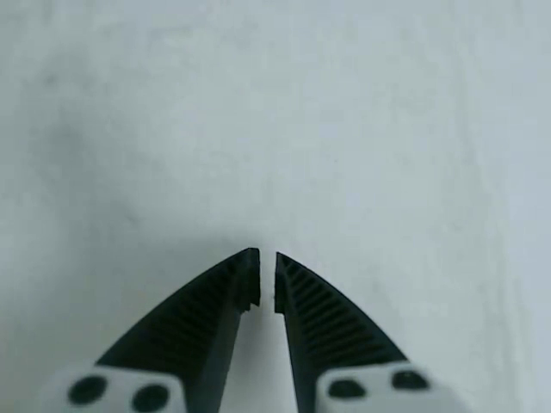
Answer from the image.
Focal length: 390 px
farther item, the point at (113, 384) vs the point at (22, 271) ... The point at (22, 271).
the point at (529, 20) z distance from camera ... 15 centimetres.
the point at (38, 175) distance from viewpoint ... 16 centimetres.
